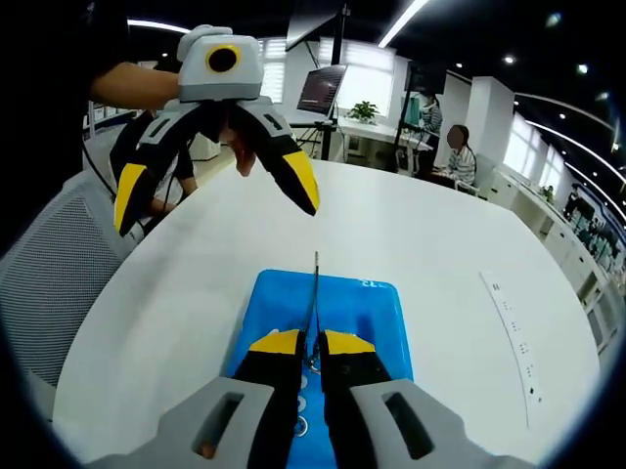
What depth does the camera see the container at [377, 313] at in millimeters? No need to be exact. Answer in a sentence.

Relative to the camera, the container at [377, 313] sits at a depth of 183 mm.

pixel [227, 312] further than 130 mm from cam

yes

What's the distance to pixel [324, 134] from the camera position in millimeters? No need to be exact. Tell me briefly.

Pixel [324, 134] is at a depth of 826 mm.

